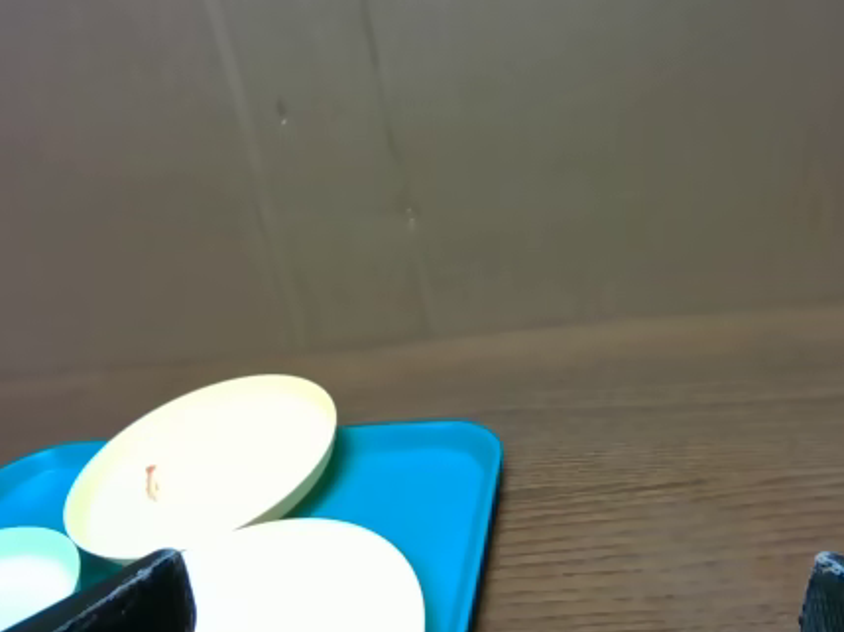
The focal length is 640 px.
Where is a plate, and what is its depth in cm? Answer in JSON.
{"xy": [209, 469], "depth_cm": 46.6}
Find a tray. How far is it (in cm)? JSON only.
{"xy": [410, 481], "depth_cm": 43.1}
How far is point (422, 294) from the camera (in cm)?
62.9
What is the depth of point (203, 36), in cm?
55.6
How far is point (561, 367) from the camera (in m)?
0.55
